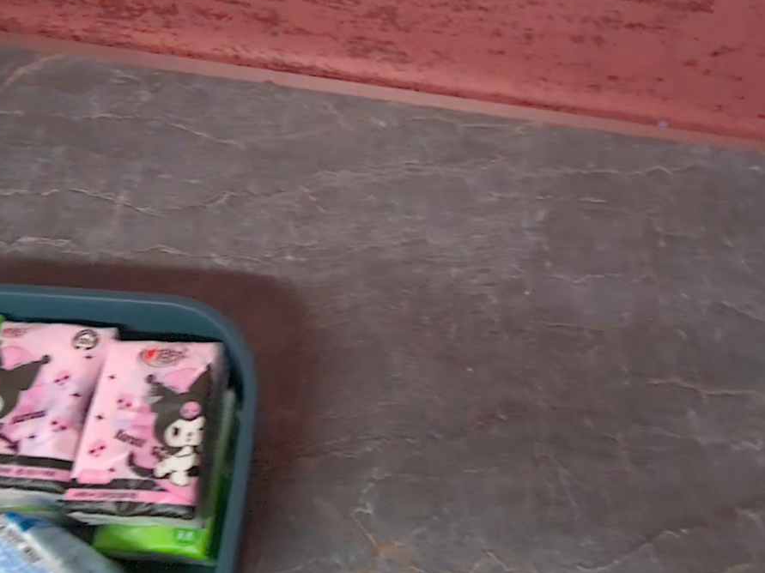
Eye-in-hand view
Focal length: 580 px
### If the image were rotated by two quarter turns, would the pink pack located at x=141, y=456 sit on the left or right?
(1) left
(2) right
2

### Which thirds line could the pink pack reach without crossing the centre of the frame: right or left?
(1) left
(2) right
1

